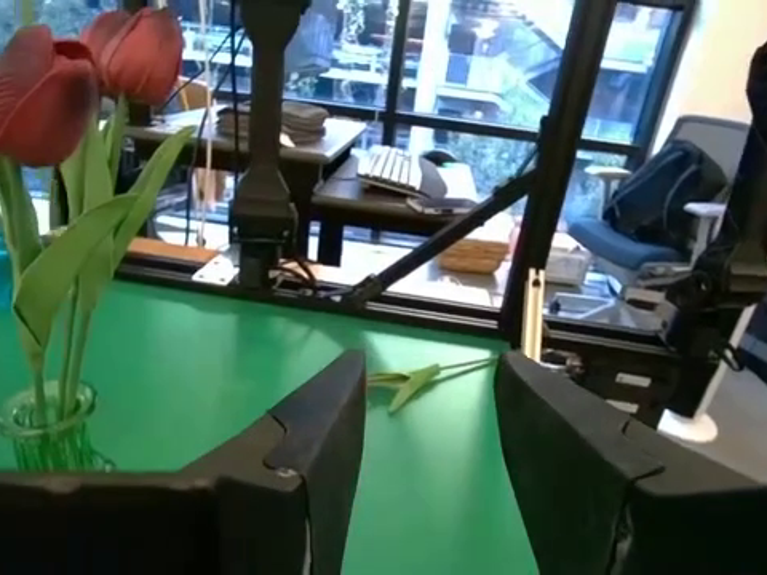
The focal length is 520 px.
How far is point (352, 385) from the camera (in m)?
0.091
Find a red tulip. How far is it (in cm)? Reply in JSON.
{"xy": [27, 98], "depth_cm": 16.7}
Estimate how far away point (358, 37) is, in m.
3.189
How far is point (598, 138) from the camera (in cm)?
331.1
